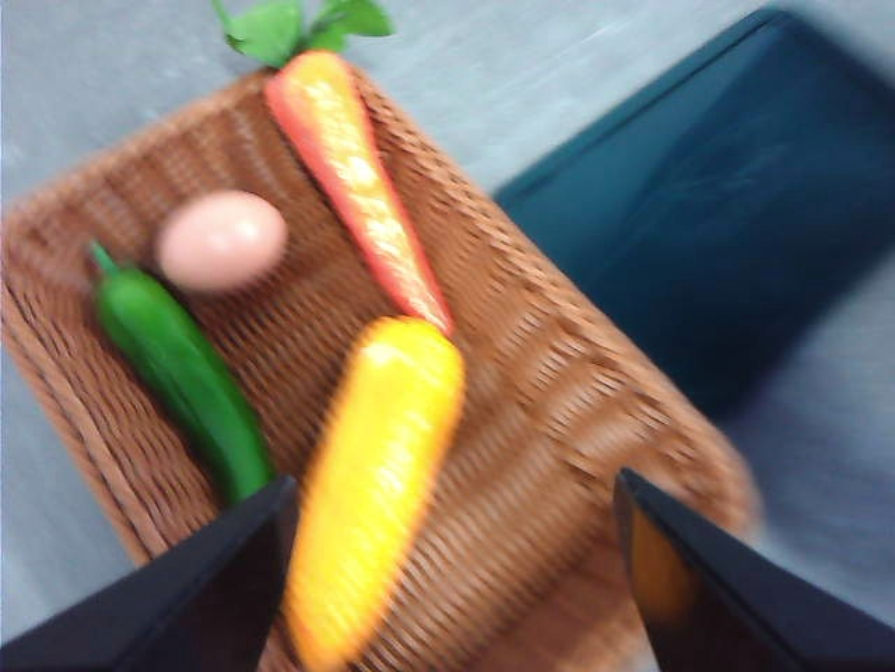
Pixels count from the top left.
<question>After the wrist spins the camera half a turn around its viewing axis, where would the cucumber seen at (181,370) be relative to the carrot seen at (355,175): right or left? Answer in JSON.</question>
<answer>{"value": "right"}</answer>
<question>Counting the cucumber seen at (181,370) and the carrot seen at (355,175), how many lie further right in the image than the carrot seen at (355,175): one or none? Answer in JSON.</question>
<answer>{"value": "none"}</answer>
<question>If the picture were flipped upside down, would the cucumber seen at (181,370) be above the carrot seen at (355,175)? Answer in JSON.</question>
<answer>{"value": "yes"}</answer>
